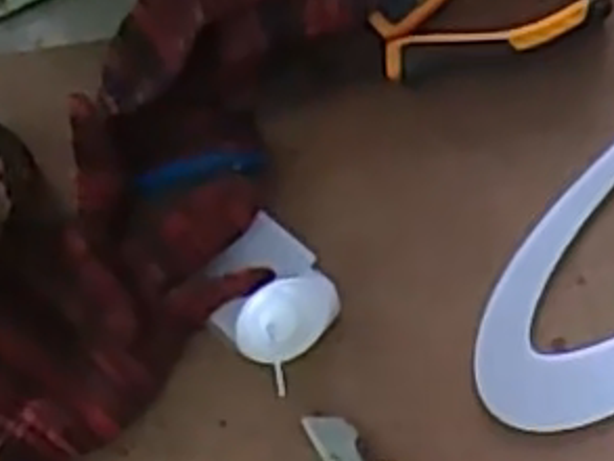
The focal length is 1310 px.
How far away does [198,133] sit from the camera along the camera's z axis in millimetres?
560

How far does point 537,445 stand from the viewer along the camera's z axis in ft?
1.77

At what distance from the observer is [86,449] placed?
0.55 m

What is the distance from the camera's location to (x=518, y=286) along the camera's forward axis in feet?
1.78

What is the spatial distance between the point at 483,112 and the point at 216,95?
4.41 inches

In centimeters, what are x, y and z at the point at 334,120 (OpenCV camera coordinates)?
(1.2, -4.6, 55.3)

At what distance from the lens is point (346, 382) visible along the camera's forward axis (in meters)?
0.55

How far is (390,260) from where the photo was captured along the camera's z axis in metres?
0.55

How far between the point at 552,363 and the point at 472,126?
105mm

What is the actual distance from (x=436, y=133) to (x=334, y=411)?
0.12 meters

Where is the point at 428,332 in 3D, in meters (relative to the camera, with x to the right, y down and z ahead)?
(0.052, 0.043, 0.550)

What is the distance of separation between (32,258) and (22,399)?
0.196 feet

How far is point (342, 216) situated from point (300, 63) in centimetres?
6.6

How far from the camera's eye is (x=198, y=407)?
0.56m

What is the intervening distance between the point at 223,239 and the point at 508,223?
12.0 centimetres

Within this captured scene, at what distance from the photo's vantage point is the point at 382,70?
1.794 ft

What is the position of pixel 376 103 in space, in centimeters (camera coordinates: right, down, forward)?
(2.9, -5.3, 55.0)

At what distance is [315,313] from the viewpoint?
0.50 meters
